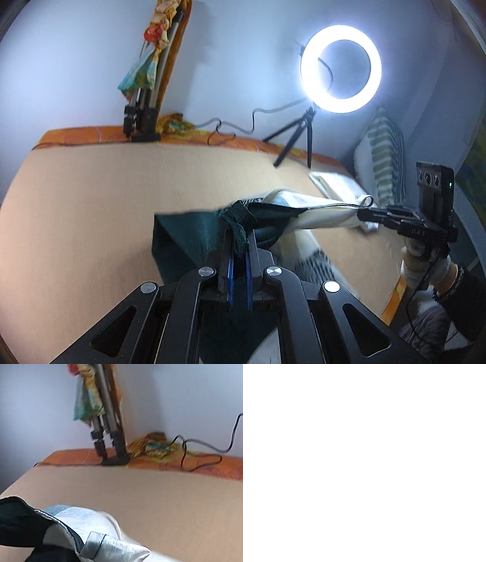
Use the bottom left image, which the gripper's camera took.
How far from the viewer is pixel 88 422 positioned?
0.506 m

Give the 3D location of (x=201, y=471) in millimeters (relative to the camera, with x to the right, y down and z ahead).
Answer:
(150, 11, 413)

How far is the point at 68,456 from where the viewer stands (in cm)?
65.3

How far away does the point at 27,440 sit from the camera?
804mm

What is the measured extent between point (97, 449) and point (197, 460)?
9.05 inches

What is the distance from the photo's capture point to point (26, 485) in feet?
1.840

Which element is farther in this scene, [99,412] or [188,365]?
[99,412]

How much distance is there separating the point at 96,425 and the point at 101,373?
0.121 metres

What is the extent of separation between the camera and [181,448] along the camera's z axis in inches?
19.45

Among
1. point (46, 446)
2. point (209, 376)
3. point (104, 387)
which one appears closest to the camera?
point (209, 376)

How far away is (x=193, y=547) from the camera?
273mm

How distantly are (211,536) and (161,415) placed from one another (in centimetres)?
28.5

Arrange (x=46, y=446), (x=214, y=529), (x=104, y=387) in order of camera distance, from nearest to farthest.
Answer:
(x=214, y=529), (x=104, y=387), (x=46, y=446)

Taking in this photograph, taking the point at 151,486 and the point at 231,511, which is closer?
the point at 231,511

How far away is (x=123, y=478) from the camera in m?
0.453

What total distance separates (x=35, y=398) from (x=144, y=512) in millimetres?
510

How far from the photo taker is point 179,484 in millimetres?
394

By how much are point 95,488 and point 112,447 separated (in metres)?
0.132

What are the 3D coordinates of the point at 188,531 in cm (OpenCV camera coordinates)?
(9.5, 9.2, 29.8)

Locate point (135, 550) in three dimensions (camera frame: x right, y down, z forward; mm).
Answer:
(8, 49, 121)

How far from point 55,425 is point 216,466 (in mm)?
476

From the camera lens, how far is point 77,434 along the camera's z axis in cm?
65.1

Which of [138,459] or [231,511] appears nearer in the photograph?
[231,511]
